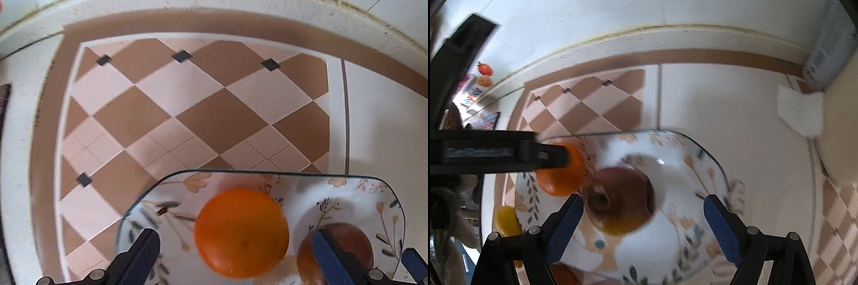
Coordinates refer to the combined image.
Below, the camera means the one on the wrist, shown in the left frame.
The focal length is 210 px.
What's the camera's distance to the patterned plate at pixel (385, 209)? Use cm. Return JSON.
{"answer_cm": 17.3}
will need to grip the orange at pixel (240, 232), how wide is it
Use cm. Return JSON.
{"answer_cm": 5.9}
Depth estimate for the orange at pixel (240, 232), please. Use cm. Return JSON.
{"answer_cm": 12.0}
